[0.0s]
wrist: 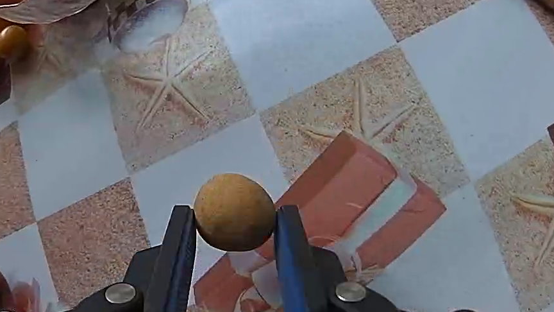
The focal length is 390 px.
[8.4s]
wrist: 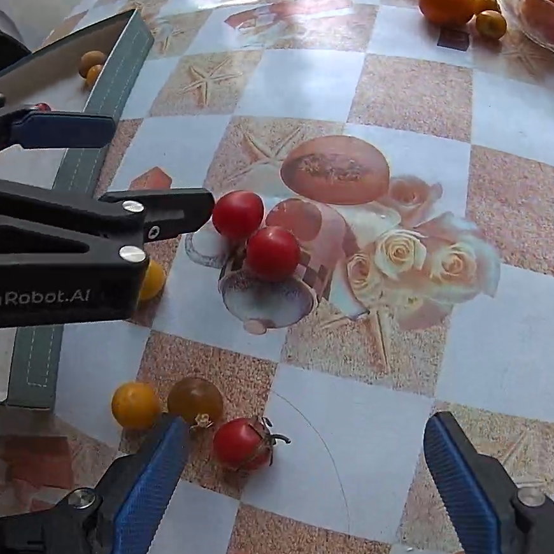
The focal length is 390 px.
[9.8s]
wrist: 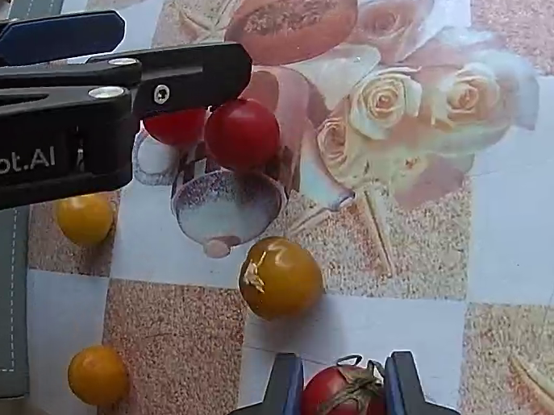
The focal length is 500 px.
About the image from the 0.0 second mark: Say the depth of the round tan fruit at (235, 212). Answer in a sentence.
I'd estimate 4.4 inches.
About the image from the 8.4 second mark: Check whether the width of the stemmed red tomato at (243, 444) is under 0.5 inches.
no
